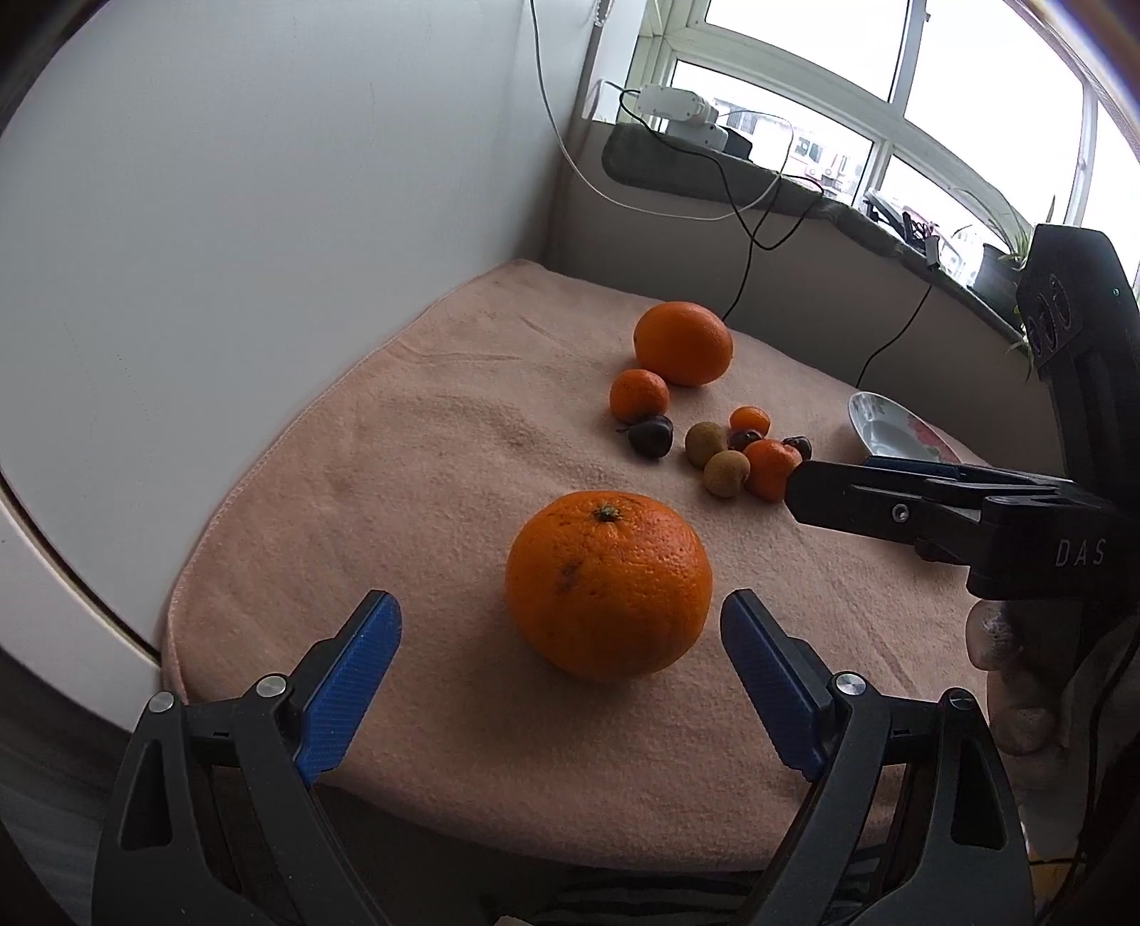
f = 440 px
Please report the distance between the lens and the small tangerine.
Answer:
Approximately 25.6 cm.
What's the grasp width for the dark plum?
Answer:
I'd estimate 2.7 cm.
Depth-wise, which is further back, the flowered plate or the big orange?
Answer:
The flowered plate is deeper.
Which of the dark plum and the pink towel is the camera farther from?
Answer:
It would be the dark plum.
